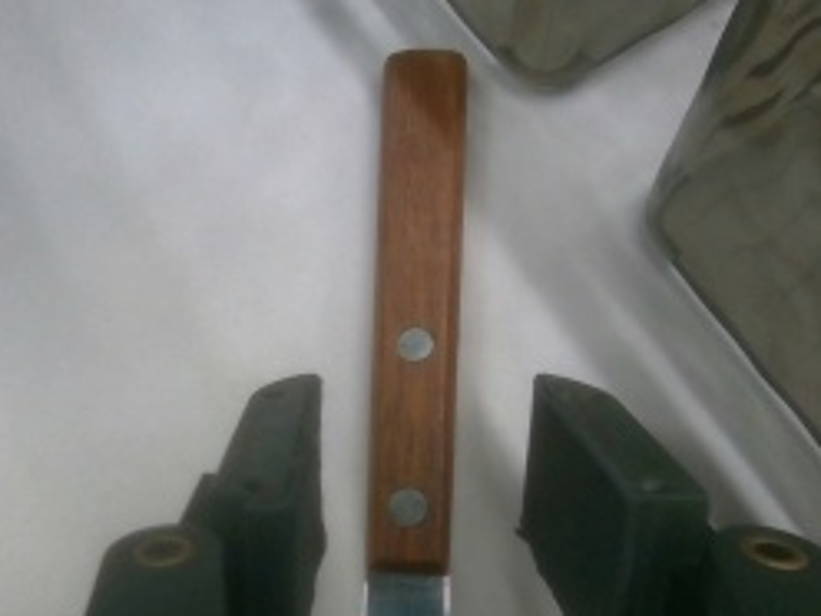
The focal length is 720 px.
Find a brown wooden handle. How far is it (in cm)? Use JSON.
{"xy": [425, 74], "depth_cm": 13.4}
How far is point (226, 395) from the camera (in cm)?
13.3
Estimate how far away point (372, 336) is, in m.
0.133
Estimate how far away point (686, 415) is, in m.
0.123
